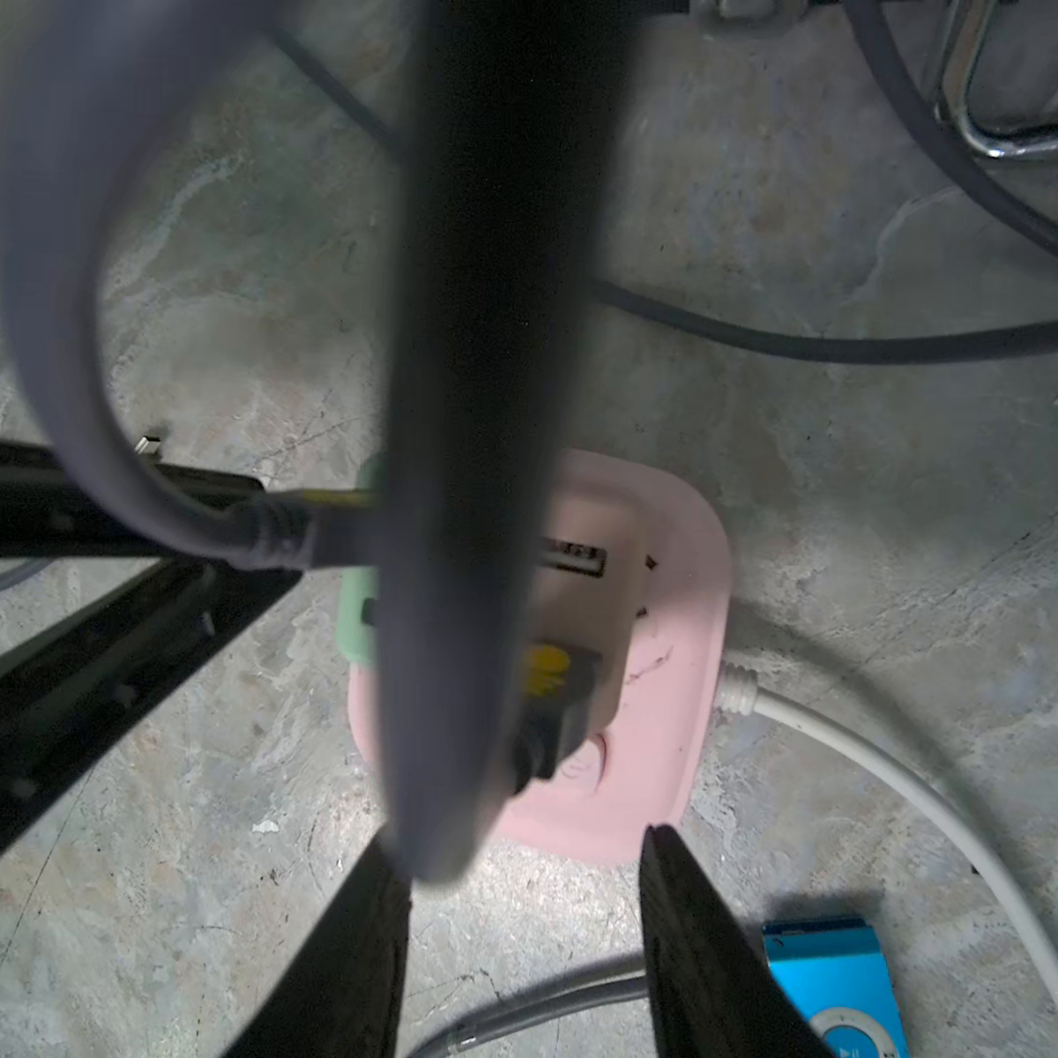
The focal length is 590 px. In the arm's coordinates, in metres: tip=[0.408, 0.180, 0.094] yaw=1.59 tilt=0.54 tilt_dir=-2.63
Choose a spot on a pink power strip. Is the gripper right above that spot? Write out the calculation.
Pink power strip: pixel (621, 784)
Going straight down, the gripper lands at: (579, 744)
Error right in the picture ≈ 0.009 m
Error up in the picture ≈ -0.010 m
Picture right, in the arm's axes = (cos(yaw), sin(yaw)) = (cos(1.59), sin(1.59)) = (-0.019, 1.000)
Picture up, in the arm's axes = (-sin(yaw), cos(yaw)) = (-1.000, -0.019)
Move = error right · picture right + error up · picture up = 0.009 · (-0.019, 1.000) + (-0.010) · (-1.000, -0.019) = (0.010, 0.009) m
New position = tip + move = (0.408, 0.180) + (0.010, 0.009) = (0.418, 0.189) m
Distance to move = √(0.010² + 0.009²) = 0.013 m
Lined up (within 0.02 m)? 0.013 < 0.02, so yes
